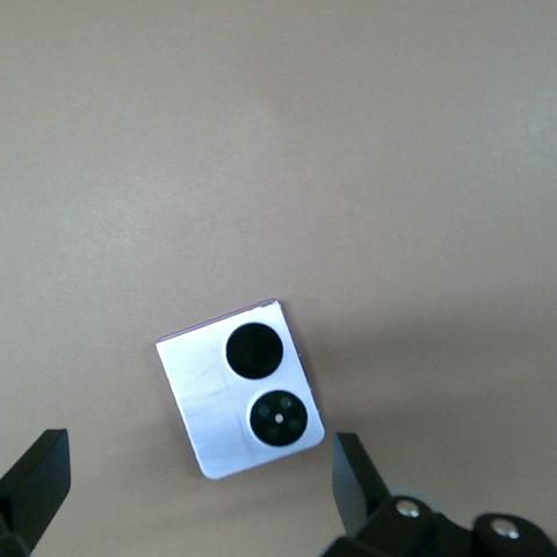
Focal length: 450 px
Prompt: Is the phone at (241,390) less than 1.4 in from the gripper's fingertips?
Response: no

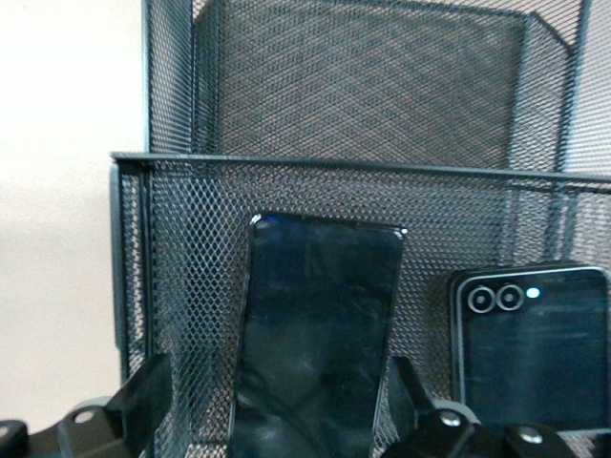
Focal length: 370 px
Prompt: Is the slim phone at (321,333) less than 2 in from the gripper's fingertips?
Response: yes

